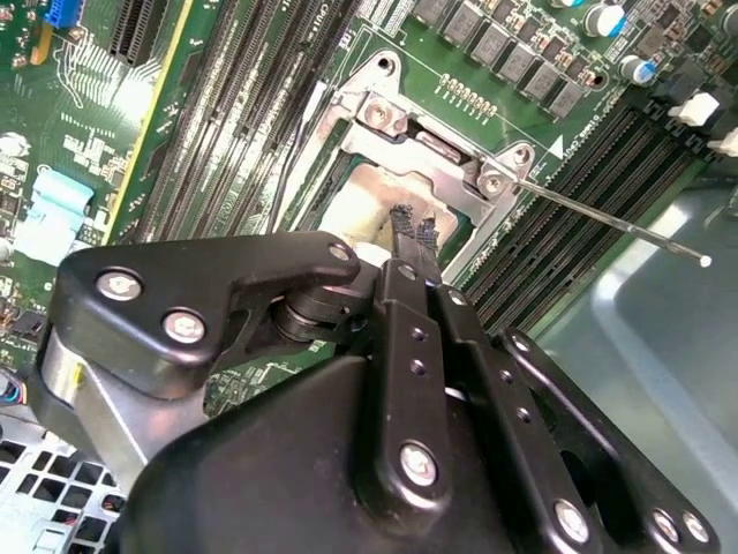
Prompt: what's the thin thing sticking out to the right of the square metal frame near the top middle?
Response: it's a thin metal lever with a pale tip.

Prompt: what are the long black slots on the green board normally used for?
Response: holding memory modules

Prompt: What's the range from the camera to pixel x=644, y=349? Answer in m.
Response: 0.160

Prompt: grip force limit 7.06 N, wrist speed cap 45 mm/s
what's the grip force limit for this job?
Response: 7.06 N

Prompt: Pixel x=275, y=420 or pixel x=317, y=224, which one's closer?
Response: pixel x=275, y=420

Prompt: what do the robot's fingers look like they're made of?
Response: black metal or hard plastic

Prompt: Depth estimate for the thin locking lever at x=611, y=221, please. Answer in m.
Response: 0.118

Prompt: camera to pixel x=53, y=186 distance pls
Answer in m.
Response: 0.152

